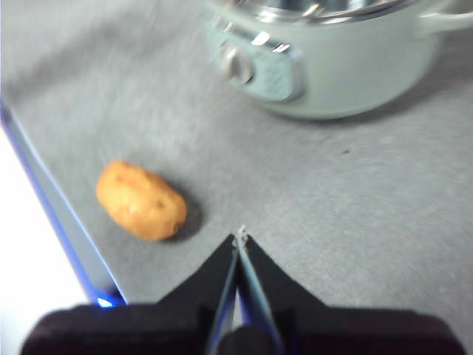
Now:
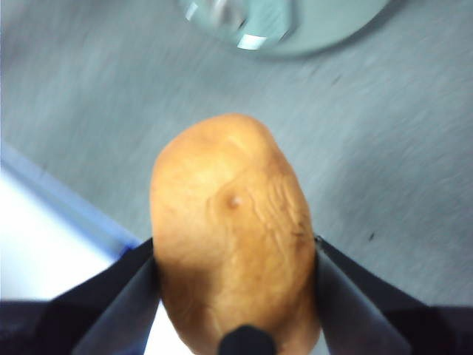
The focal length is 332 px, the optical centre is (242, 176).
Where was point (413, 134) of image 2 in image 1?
[415, 227]
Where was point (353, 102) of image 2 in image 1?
[357, 178]
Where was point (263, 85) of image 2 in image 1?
[270, 142]
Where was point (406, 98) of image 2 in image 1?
[416, 187]
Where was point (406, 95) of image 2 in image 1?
[417, 184]
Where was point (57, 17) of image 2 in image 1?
[116, 50]
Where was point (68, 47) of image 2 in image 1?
[115, 76]
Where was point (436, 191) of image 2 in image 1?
[427, 299]
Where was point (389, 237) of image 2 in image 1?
hidden
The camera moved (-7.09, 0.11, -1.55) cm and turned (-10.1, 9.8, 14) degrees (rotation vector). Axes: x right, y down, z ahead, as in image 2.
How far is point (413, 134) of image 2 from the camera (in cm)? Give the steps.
Same point in image 1: (415, 227)
Lens distortion: small
Corrected for the turn = (415, 227) rotated by (10.1, -9.8, -14) degrees = (348, 133)
Parallax in x = 348 - 413 = -65 px
Pixels from centre = 348 - 242 = 106 px
Depth = (focal length × move right - pixels from centre × move ahead) / parallax = (332 × (-7.09) - 106 × (-1.55)) / (-65) = (-2353.88 - (-164.3)) / (-65) = -2189.58 / (-65) = 33.7 cm
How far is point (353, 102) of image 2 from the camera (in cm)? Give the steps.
Same point in image 1: (357, 178)
Lens distortion: small
Corrected for the turn = (357, 178) rotated by (10.1, -9.8, -14) degrees = (289, 100)
Parallax in x = 289 - 353 = -64 px
Pixels from centre = 289 - 242 = 47 px
Depth = (focal length × move right - pixels from centre × move ahead) / parallax = (332 × (-7.09) - 47 × (-1.55)) / (-64) = (-2353.88 - (-72.85)) / (-64) = -2281.03 / (-64) = 35.6 cm
